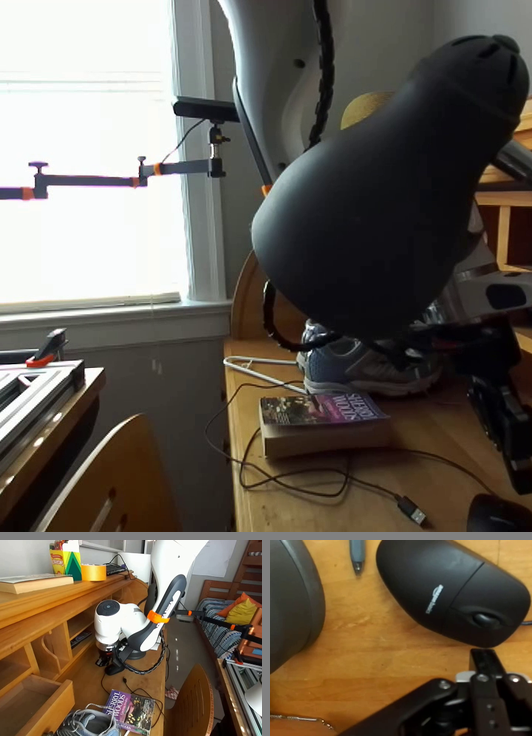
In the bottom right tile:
**Question:** What's the mouse located at x=447, y=585's width (mm)? Tell me briefly.
**Answer:** Maybe 57 millimetres.

**Question:** How long would the mouse located at x=447, y=585 be if I held it up to a ruler (mm)? Tell me briefly.
**Answer:** Maybe 104 millimetres.

**Question:** Need depth of the mouse located at x=447, y=585 from the camera. In mm, please. Tell me briefly.
**Answer:** Estimated at 162 millimetres.

